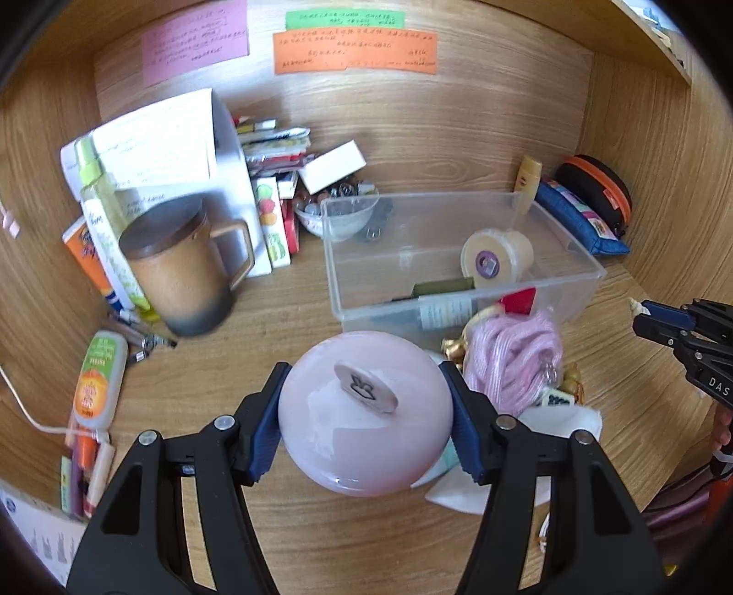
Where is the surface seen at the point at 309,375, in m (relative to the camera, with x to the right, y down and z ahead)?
(-0.019, 0.026, 0.089)

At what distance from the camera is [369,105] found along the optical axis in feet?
1.007

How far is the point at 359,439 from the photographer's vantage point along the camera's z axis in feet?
0.245

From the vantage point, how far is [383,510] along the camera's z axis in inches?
5.78

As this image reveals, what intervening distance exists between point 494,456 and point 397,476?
0.097 ft

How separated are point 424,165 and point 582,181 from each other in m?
0.269

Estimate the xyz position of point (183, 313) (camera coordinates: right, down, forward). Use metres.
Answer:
(-0.167, 0.015, 0.217)

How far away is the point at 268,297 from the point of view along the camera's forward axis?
0.940ft

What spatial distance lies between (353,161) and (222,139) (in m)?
0.150

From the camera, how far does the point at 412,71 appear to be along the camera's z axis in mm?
277

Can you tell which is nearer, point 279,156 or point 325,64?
point 279,156

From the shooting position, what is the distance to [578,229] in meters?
0.313

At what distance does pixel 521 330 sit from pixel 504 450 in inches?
5.31

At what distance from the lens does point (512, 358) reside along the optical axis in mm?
182

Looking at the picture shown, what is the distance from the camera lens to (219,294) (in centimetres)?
24.3

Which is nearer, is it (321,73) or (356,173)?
(321,73)

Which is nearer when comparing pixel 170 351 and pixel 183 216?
pixel 183 216
